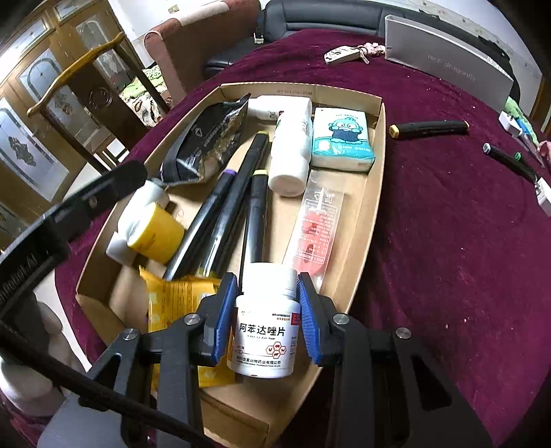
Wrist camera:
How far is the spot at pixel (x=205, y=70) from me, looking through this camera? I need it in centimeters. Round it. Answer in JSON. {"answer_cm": 103}
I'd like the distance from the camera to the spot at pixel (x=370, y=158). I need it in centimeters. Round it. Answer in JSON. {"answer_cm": 15}
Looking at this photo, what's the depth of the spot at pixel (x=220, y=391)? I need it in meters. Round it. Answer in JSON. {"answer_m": 0.11}
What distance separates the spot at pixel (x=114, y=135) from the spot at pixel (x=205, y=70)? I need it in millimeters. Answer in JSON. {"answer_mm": 804}
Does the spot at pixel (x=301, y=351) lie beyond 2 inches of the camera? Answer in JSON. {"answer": true}
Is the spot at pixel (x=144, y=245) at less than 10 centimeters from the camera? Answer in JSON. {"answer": false}
